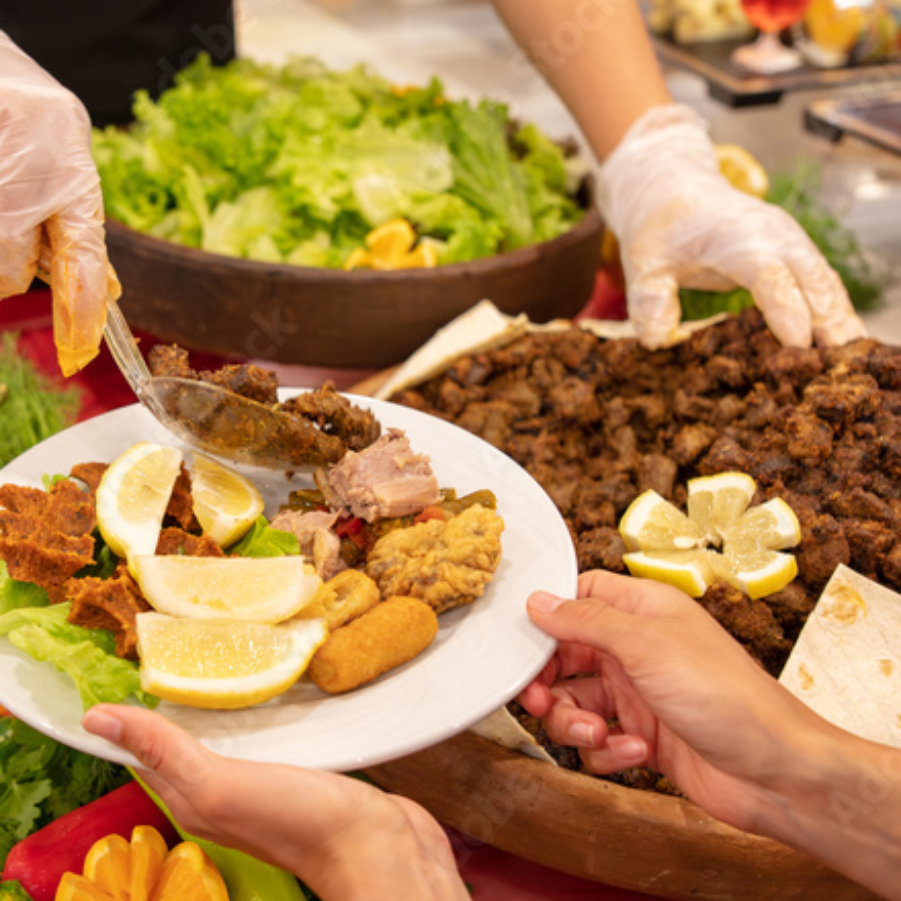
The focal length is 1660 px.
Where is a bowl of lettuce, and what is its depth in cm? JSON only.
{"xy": [312, 205], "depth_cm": 105.6}
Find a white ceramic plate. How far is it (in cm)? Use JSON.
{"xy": [304, 715], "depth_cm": 64.8}
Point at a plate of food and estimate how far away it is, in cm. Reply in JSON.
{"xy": [259, 586], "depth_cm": 68.3}
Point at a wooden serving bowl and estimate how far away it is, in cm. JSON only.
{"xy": [617, 834], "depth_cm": 67.9}
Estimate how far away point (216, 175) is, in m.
1.08
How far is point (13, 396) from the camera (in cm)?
95.5
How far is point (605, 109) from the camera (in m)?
1.11
